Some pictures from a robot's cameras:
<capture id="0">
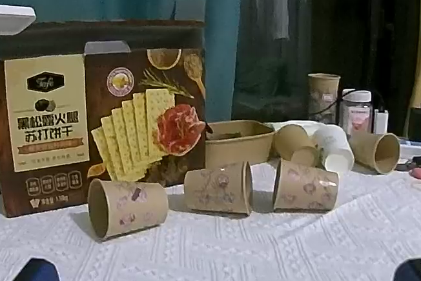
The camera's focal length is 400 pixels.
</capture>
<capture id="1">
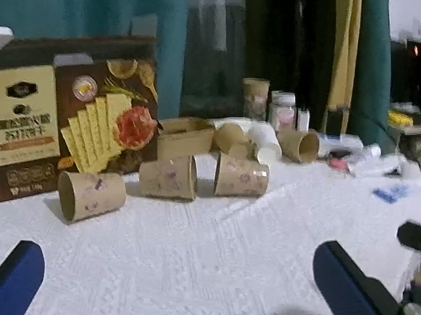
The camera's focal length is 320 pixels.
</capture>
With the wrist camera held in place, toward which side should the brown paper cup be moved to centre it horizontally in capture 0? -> right
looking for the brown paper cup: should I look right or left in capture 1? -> left
